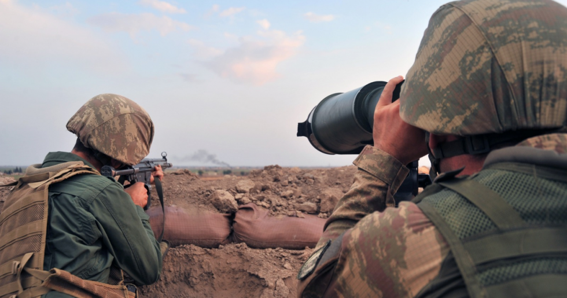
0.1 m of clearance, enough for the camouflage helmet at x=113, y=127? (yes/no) no
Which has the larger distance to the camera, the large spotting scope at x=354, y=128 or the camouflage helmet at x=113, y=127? the camouflage helmet
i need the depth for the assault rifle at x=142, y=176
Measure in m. 1.70 m
